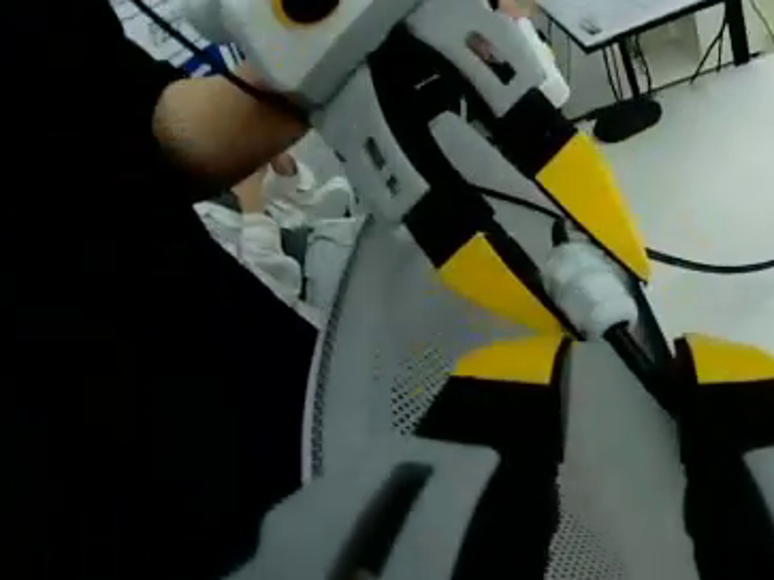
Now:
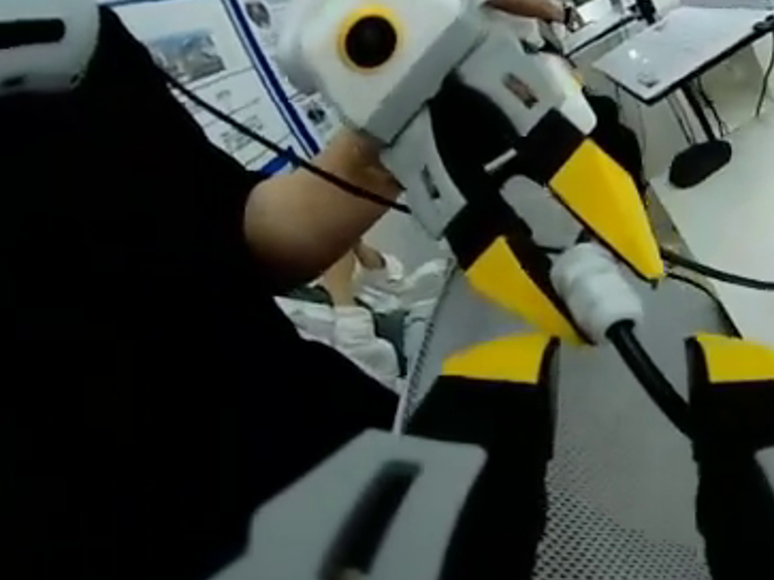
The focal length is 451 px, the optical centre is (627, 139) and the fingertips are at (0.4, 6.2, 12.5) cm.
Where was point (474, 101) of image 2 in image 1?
[425, 56]
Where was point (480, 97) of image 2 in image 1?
[434, 53]
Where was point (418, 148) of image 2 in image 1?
[359, 111]
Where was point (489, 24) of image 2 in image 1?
out of view
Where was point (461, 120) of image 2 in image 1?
[409, 77]
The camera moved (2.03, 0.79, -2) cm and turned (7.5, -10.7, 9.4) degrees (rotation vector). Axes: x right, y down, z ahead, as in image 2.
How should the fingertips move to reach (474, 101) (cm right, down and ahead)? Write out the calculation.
Match in image 1: (425, 56)
Lens distortion: too large to triangulate
Depth by eye ≈ 18.8 cm
Right of the camera ≈ -6.7 cm
Down from the camera ≈ -1.7 cm
From the fingertips = (right, down, depth) − fingertips = (-6.7, -1.7, 18.8) − (0.4, 6.2, 12.5) = (-7.1, -7.9, 6.3) cm
Is that point where the fingertips would close? no
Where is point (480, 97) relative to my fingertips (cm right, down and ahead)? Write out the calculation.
Match in image 1: (434, 53)
Lens distortion: too large to triangulate
Depth by eye ≈ 18.5 cm
Right of the camera ≈ -6.3 cm
Down from the camera ≈ -1.8 cm
From the fingertips = (right, down, depth) − fingertips = (-6.3, -1.8, 18.5) − (0.4, 6.2, 12.5) = (-6.7, -8.0, 6.0) cm
Is that point where the fingertips would close? no
